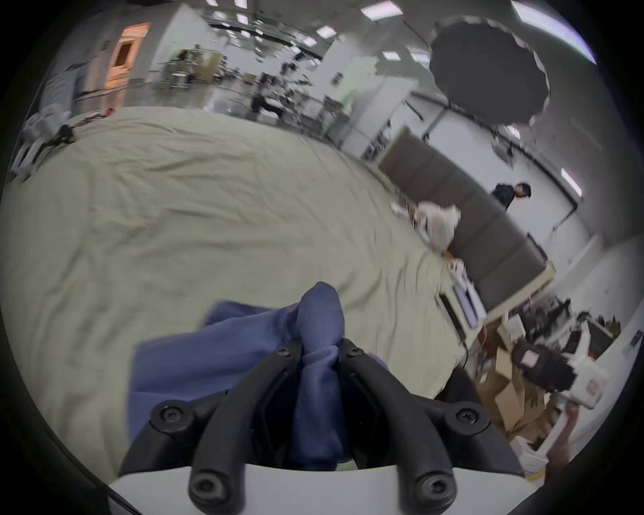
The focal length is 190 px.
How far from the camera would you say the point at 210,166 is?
1.132ft

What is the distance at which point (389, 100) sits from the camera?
83.00 inches

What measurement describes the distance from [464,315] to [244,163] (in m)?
0.784

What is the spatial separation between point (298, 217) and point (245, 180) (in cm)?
15.1

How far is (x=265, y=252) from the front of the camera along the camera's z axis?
27.3cm

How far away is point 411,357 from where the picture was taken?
0.272 m

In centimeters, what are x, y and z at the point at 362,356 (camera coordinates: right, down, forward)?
(2.0, 4.9, 8.4)

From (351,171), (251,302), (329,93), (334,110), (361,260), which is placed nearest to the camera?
(251,302)

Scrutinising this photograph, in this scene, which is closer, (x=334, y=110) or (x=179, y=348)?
(x=179, y=348)

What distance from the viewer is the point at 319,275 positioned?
297mm

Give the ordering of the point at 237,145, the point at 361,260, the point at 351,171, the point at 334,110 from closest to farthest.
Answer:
1. the point at 361,260
2. the point at 237,145
3. the point at 351,171
4. the point at 334,110

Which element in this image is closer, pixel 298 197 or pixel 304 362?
pixel 304 362

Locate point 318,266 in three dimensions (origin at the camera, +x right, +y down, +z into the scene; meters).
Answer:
(-0.006, 0.014, 0.310)

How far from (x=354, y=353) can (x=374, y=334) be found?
0.677 ft

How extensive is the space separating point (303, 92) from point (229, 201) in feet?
13.614

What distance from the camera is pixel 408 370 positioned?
0.251 m

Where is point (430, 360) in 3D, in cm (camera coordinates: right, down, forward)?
(20.5, 19.6, 28.8)

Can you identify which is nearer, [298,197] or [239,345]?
[239,345]

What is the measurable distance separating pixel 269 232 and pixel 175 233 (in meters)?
0.150

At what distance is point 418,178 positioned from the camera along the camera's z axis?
924mm

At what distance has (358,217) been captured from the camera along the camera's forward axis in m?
0.509

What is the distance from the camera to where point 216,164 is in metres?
0.360

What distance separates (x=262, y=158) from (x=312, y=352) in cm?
54.5
